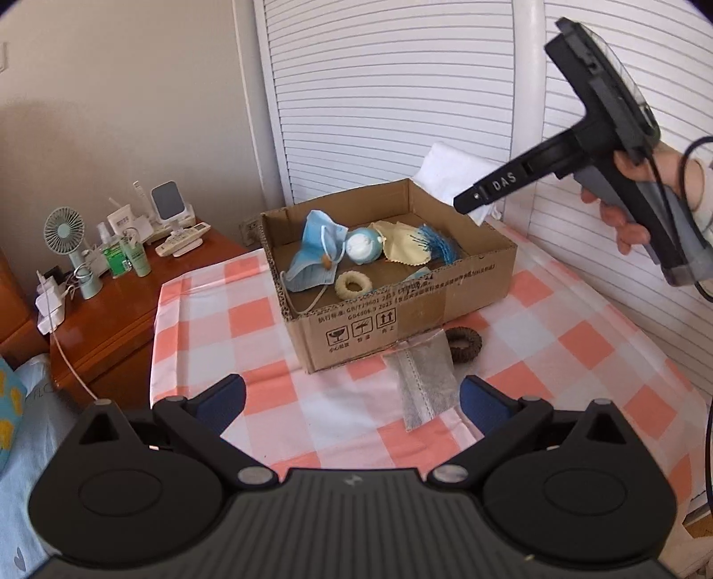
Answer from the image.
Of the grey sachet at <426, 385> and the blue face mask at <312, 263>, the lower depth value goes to the grey sachet.
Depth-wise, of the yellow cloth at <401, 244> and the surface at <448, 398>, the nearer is the surface at <448, 398>.
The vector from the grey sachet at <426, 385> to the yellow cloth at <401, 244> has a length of 19.4 centimetres.
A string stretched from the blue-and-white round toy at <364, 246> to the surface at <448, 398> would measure 20.6 centimetres.
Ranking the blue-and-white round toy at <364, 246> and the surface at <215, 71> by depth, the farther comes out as the surface at <215, 71>.
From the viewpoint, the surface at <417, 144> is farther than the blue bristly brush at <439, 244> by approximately 21.7 centimetres.
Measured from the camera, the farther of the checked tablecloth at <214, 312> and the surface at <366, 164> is the surface at <366, 164>.
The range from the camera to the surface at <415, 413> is 26.5 centimetres.
